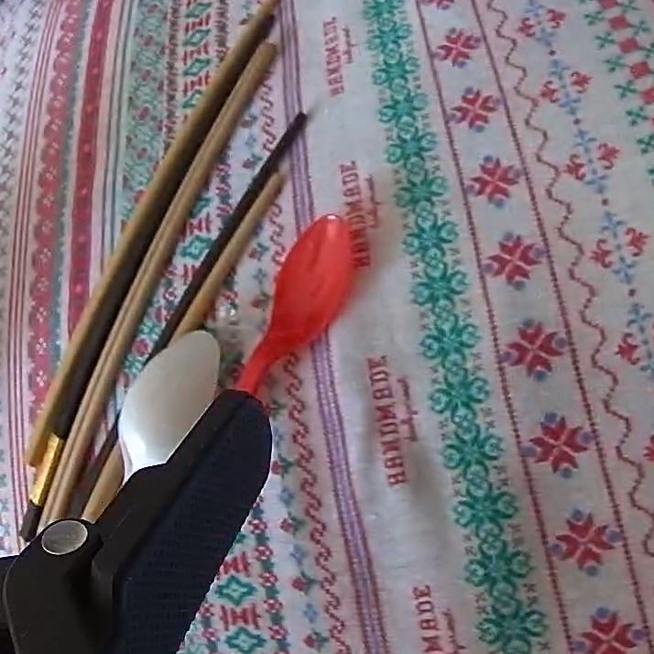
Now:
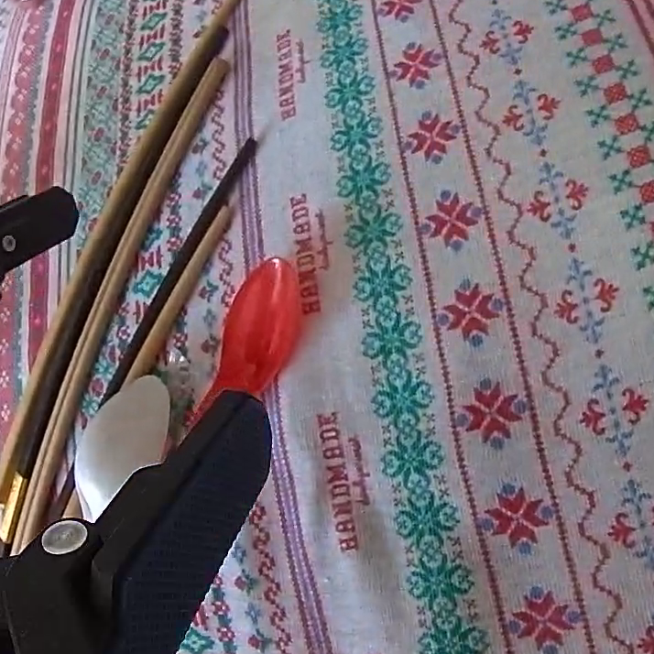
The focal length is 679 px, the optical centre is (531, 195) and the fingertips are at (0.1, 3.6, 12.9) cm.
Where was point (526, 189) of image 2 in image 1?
[562, 152]
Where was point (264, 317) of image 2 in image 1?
[315, 273]
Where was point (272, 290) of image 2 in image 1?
[323, 248]
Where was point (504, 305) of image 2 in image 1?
[544, 253]
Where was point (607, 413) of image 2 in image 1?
[640, 345]
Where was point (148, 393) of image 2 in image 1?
[197, 348]
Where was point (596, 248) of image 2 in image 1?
[627, 201]
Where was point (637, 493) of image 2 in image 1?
out of view
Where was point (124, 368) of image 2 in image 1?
[170, 328]
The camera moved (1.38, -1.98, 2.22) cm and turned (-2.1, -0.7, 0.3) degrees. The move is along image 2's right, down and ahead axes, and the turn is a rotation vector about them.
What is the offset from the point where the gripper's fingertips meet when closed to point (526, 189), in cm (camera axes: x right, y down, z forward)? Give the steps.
Match in image 1: (562, 152)
Lens distortion: small
Without the rotation = (562, 152) rotated by (2.1, 0.7, -0.3) degrees = (570, 127)
Disparity in y = 127 − 189 = -62 px
Pixels from centre = 127 − 195 = -68 px
Depth = (focal length × move down − pixels from centre × move ahead) ÷ disparity = (679 × (-1.98) − (-68) × 2.22) ÷ (-62) = (-1344.42 − (-150.96)) ÷ (-62) = -1193.46 ÷ (-62) = 19.2 cm
Right of the camera = (x − centre x) × depth ÷ focal length = (526 − 531) × 19.2 ÷ 679 = -0.1 cm
Down from the camera = (y − centre y) × depth ÷ focal length = (189 − 195) × 19.2 ÷ 679 = -0.2 cm
Offset = (right, down, depth) − fingertips = (-0.1, -0.2, 19.2) − (0.1, 3.6, 12.9) = (-0.2, -3.8, 6.3) cm
Between the fingers? no
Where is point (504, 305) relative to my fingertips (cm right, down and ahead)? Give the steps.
Match in image 1: (544, 253)
Lens distortion: small
Without the rotation = (544, 253) rotated by (2.1, 0.7, -0.3) degrees = (552, 228)
Disparity in y = 228 − 305 = -77 px
Pixels from centre = 228 − 195 = 33 px
Depth = (focal length × move down − pixels from centre × move ahead) ÷ disparity = (679 × (-1.98) − 33 × 2.22) ÷ (-77) = (-1344.42 − 73.26) ÷ (-77) = -1417.68 ÷ (-77) = 18.4 cm
Right of the camera = (x − centre x) × depth ÷ focal length = (504 − 531) × 18.4 ÷ 679 = -0.7 cm
Down from the camera = (y − centre y) × depth ÷ focal length = (305 − 195) × 18.4 ÷ 679 = 3.0 cm
Offset = (right, down, depth) − fingertips = (-0.7, 3.0, 18.4) − (0.1, 3.6, 12.9) = (-0.8, -0.6, 5.5) cm
Between the fingers? no
